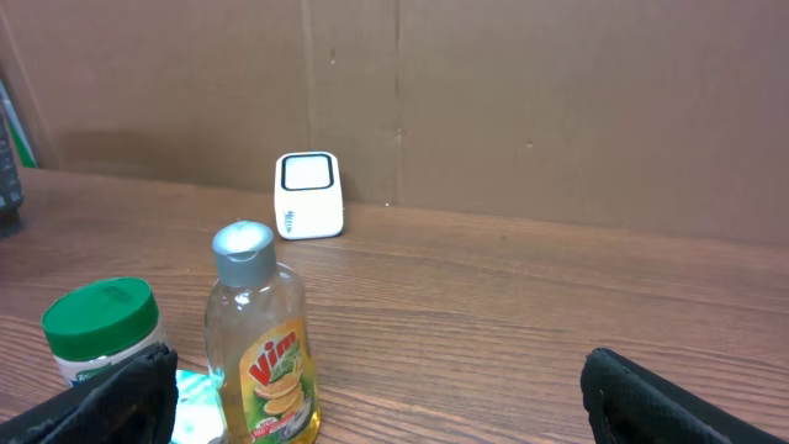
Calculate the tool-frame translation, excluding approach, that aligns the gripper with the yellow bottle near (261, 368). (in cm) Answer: Correction is 7.4 centimetres to the left and 10.0 centimetres down.
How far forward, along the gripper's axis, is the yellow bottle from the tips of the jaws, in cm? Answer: 10.0 centimetres forward.
